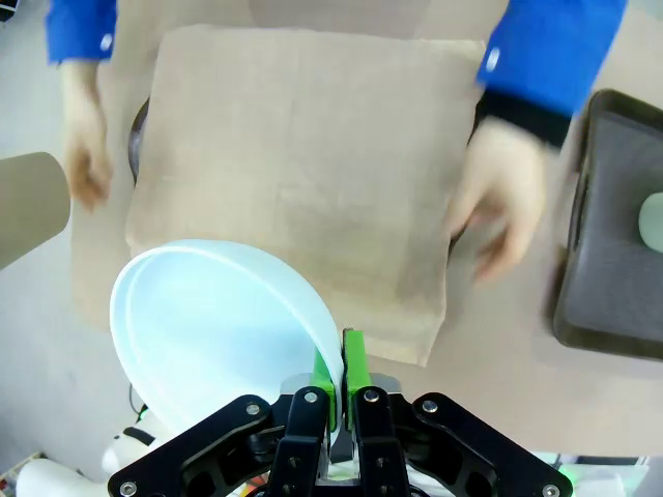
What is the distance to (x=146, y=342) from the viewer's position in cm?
16.4

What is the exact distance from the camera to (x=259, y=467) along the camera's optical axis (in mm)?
99

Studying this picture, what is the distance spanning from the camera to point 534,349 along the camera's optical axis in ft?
1.267

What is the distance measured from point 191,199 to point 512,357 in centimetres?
43.2

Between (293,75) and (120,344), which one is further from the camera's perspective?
(293,75)

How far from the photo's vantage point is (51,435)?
200.9 cm

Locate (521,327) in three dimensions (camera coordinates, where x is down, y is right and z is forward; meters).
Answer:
(0.081, 0.209, 0.386)

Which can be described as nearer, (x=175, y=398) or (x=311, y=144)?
(x=175, y=398)

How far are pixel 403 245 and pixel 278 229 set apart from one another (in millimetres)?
141

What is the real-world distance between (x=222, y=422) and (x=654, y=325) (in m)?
0.493

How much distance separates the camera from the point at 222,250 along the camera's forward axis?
0.414 ft

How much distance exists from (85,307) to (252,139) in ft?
1.324

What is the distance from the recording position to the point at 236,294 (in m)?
0.153

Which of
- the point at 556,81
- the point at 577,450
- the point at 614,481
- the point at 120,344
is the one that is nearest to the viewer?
the point at 120,344

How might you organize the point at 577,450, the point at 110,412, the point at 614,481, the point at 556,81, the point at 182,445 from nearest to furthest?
1. the point at 182,445
2. the point at 556,81
3. the point at 577,450
4. the point at 614,481
5. the point at 110,412

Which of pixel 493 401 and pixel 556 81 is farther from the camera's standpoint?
pixel 493 401

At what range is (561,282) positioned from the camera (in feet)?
1.210

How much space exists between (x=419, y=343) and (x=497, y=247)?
0.519 feet

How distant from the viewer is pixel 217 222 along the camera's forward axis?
440 mm

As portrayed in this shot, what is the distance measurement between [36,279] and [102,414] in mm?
904

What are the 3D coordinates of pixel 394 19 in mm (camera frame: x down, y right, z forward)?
(-269, 65, 365)

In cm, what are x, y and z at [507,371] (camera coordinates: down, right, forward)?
(13.5, 19.9, 39.6)

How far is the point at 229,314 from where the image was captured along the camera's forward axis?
160 millimetres
